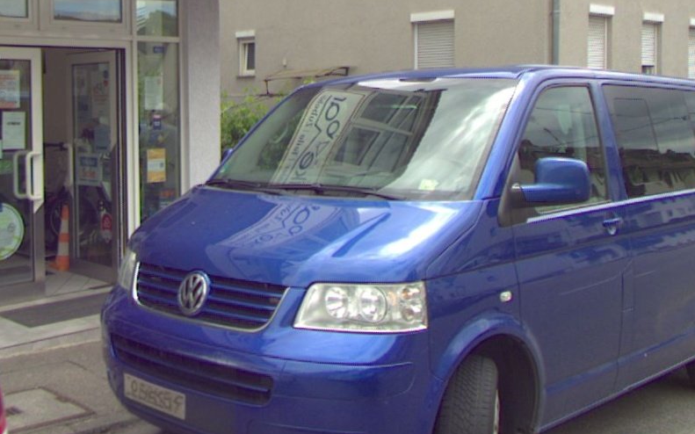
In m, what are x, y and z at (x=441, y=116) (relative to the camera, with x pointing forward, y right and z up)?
(5.47, 0.55, 0.59)

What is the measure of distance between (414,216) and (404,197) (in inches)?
6.7

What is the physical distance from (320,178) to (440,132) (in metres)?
1.59

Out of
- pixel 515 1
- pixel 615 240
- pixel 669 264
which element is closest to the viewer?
pixel 615 240

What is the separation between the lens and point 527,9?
1289 centimetres

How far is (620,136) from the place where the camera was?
4.78 m

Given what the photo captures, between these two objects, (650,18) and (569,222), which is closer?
(569,222)

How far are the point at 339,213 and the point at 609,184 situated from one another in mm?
1346

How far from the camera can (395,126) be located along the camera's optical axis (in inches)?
226

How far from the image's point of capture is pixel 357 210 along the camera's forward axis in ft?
12.2

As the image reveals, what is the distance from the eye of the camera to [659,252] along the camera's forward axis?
16.4ft

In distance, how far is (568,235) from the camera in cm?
417

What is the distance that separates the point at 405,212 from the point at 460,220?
0.22m

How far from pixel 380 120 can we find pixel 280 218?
208cm

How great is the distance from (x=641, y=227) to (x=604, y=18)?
32.2 feet

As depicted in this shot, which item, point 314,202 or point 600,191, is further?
point 600,191

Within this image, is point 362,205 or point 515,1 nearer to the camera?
point 362,205

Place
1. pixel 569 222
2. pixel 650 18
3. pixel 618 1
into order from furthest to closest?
pixel 650 18
pixel 618 1
pixel 569 222

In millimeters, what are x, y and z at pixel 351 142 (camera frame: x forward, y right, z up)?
(5692, 17, 461)

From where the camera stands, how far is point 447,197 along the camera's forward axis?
3.73m

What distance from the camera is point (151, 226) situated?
13.8ft

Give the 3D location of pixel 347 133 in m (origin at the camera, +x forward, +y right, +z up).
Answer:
(5.69, -0.01, 0.52)

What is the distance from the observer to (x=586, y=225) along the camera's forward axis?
4.35 m
